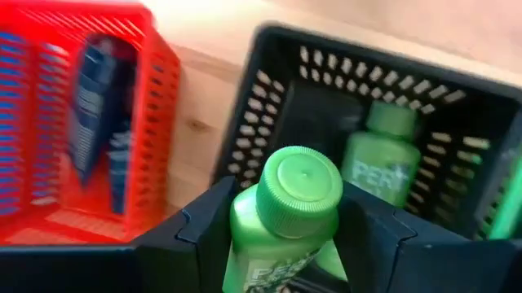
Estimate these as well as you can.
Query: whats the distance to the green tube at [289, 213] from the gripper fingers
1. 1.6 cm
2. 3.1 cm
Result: 2
